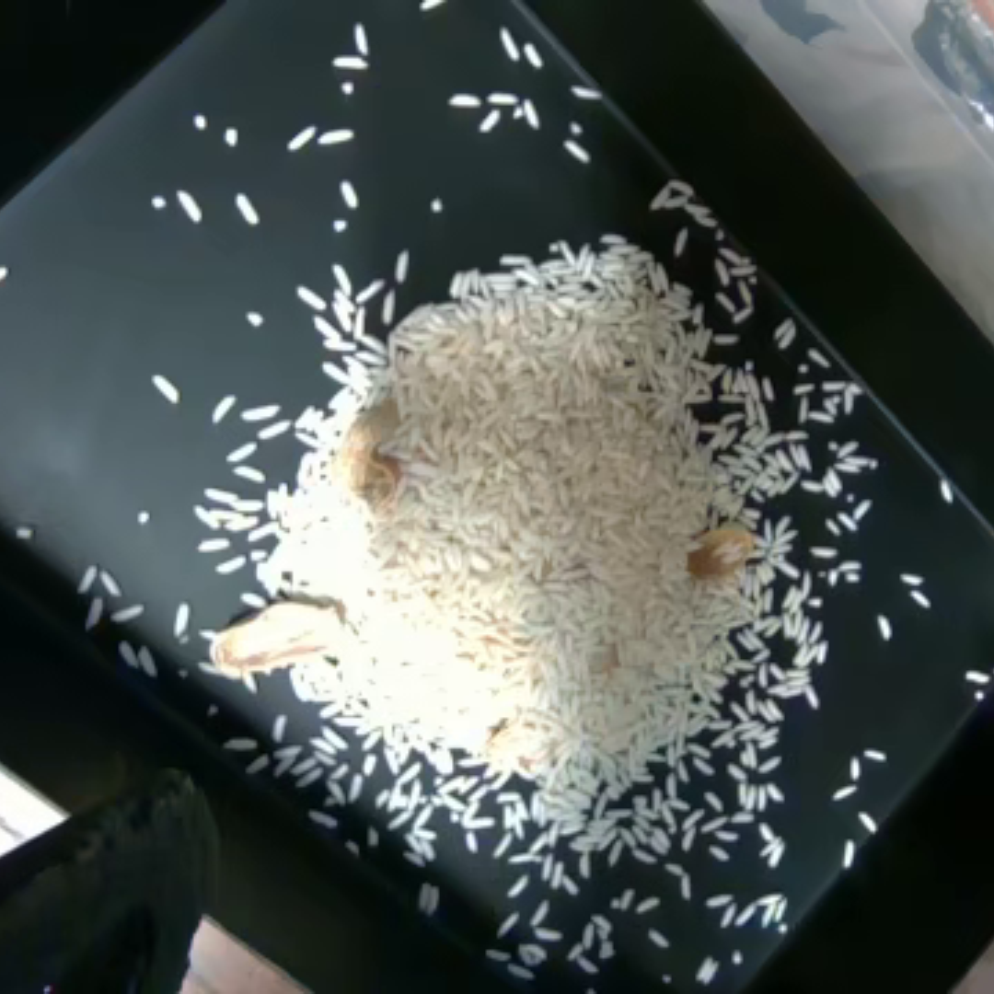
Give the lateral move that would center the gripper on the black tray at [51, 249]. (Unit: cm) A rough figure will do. Left by 11 cm
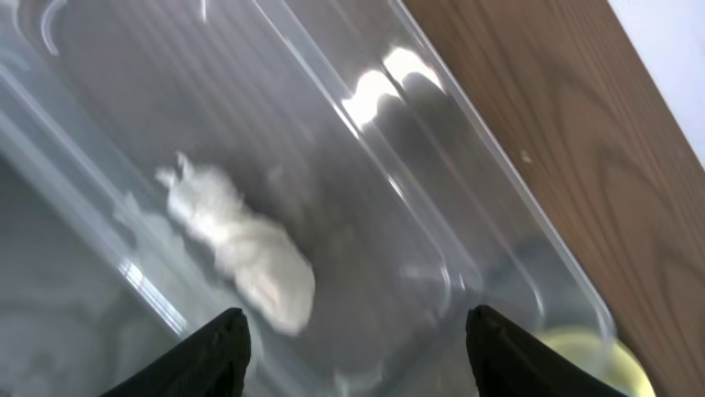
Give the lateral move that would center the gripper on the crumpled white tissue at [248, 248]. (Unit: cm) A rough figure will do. Left by 5 cm
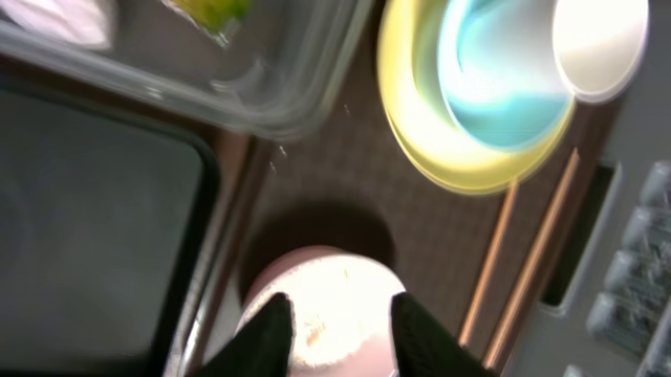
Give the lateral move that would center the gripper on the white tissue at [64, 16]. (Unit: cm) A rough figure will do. Left by 12 cm
